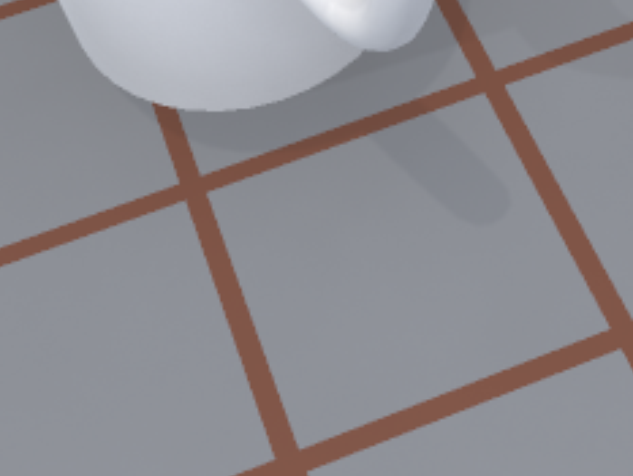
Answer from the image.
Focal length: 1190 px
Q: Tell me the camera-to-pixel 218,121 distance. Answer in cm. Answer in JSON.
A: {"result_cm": 23.4}
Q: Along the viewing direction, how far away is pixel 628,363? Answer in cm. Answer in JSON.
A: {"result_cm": 19.2}
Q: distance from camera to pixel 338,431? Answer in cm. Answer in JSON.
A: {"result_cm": 19.4}
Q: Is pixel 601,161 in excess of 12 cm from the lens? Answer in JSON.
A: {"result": true}
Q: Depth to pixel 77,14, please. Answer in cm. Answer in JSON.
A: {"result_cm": 22.9}
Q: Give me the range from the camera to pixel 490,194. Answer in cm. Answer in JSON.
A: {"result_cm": 21.4}
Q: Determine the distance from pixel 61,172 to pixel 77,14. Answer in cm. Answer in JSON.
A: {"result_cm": 2.9}
